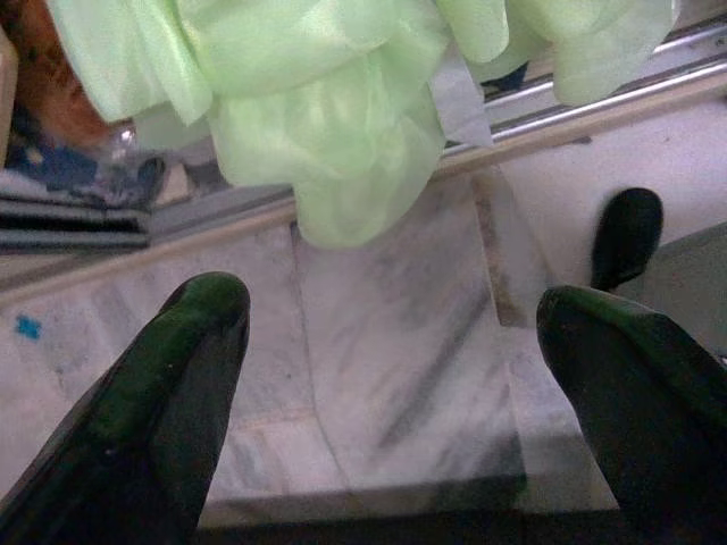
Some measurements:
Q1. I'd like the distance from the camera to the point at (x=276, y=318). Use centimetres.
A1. 72.7

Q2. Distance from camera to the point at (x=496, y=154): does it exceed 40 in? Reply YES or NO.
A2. NO

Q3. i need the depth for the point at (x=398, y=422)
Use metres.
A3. 0.707

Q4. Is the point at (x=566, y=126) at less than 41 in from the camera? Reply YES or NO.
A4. YES

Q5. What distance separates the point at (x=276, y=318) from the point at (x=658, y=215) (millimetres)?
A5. 545

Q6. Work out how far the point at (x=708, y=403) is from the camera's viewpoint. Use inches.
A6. 2.4

